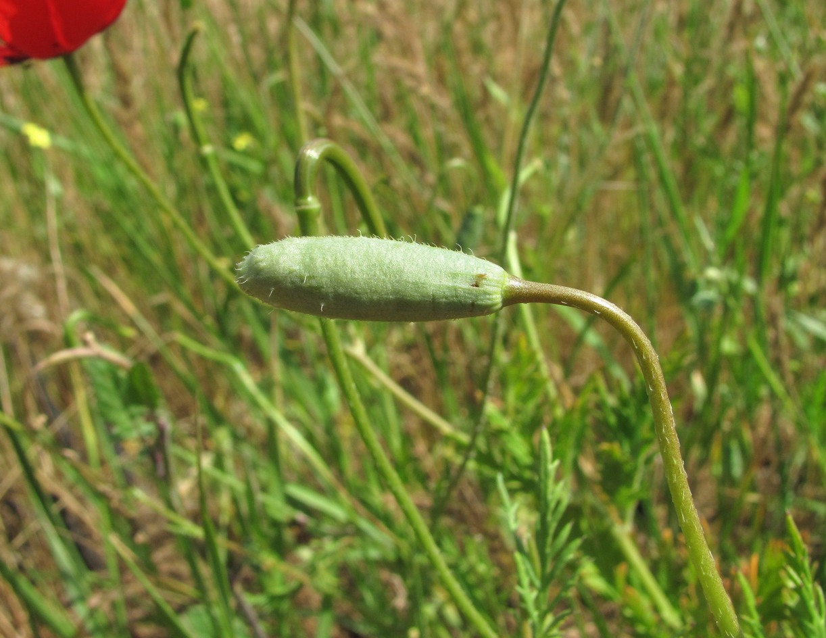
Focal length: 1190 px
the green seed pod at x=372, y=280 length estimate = 2 cm
